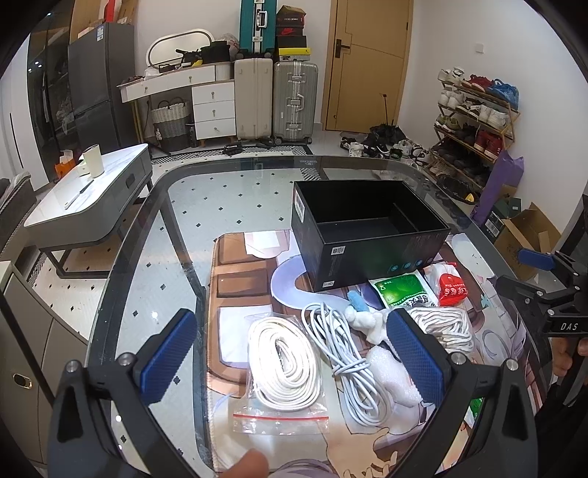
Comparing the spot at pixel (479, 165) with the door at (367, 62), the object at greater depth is the door at (367, 62).
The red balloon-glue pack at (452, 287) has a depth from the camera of 0.227 meters.
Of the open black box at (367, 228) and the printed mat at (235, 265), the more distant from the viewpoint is the open black box.
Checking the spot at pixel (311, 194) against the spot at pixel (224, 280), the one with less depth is the spot at pixel (224, 280).
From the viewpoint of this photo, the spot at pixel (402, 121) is 2.086 meters away.
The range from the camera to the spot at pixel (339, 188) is 0.299 meters.
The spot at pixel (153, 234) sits 0.332 meters from the camera.
